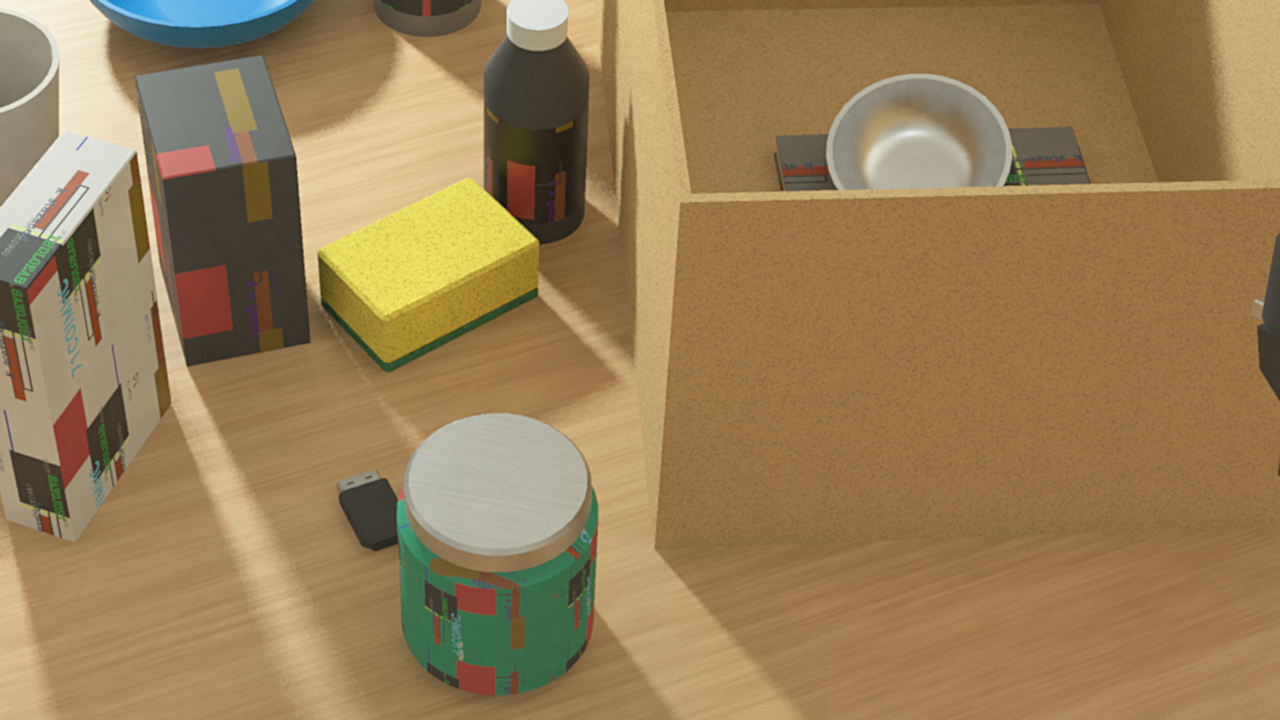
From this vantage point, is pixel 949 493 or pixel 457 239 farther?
pixel 457 239

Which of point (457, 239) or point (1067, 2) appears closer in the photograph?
point (457, 239)

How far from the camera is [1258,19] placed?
118.5 centimetres

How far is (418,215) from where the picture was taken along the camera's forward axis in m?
1.257

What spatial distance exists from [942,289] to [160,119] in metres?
0.379

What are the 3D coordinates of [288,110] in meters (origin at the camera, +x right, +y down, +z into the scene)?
(-0.193, -0.137, 1.368)

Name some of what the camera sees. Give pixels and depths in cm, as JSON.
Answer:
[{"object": "box", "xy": [76, 334], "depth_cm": 109.0}, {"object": "plug", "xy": [370, 509], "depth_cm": 116.1}]

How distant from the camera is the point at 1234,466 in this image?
115.6 centimetres

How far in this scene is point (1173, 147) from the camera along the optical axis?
1324 millimetres

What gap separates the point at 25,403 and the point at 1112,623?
1.637 ft

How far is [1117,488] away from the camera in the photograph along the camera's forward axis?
116.0 cm

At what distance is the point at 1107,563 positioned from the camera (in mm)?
1170

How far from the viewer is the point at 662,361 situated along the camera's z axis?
1099 mm

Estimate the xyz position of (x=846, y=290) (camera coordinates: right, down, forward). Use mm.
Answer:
(87, -29, 1050)

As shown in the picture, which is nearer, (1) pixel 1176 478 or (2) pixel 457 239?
(1) pixel 1176 478

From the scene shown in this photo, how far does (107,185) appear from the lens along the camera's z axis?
107.9 centimetres

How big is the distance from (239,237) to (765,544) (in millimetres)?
288

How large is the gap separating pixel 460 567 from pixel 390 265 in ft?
0.774
